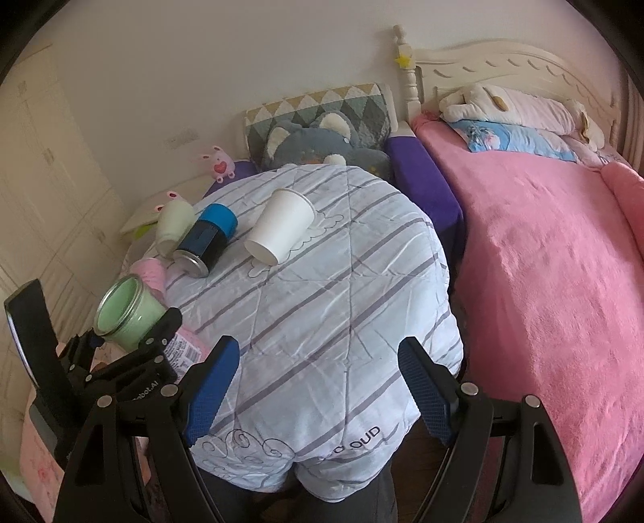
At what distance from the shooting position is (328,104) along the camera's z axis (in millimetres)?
899

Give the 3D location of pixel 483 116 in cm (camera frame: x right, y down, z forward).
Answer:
(67.8, -64.9, 68.5)

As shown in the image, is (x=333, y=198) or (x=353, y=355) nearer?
(x=353, y=355)

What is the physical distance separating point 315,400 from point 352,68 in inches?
50.71

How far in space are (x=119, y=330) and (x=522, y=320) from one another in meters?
0.56

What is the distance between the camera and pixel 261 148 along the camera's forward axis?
103.2 cm

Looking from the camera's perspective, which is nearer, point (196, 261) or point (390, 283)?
point (390, 283)

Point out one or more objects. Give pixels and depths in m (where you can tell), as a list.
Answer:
- pink blanket [543, 262]
- striped white cloth [341, 301]: 0.264 m
- blue-capped dark cup [207, 239]: 0.336 m
- cream cup [171, 225]: 0.386 m
- white paper cup [281, 231]: 0.302 m

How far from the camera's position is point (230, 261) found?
0.36 metres

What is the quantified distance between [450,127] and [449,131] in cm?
5.7

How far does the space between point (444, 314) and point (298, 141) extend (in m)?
0.88

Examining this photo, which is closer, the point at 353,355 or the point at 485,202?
the point at 353,355

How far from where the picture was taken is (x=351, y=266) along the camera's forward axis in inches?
11.53

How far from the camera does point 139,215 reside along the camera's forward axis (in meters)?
1.41

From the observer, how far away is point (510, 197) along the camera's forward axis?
50.5cm

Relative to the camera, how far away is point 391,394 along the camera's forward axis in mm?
205

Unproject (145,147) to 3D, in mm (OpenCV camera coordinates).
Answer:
(-1192, -896, 1254)

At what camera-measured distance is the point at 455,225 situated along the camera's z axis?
1.816 ft
